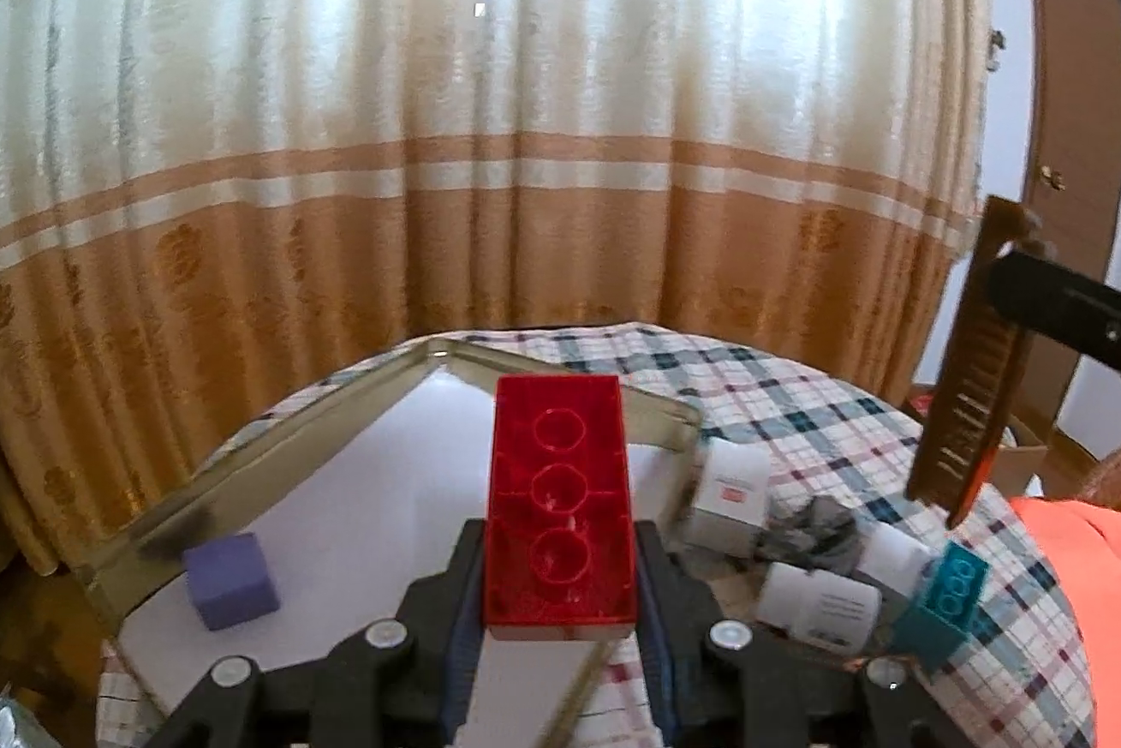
Imagine someone sliding the shallow metal tray located at 145,547 over to the white box located at 733,494. Right or left, in the image?
Right.
Quick one: in the image, is the shallow metal tray located at 145,547 right of the red building brick located at 559,494 or left of it?
Left.
Which way along the image's horizontal axis does the purple cube located at 230,580 need to go to meet the red building brick located at 559,494? Reply with left or right.
Right.
Moving the red building brick located at 559,494 so it sits at the shallow metal tray located at 145,547: farther from the camera, or closer to the camera?
Farther.
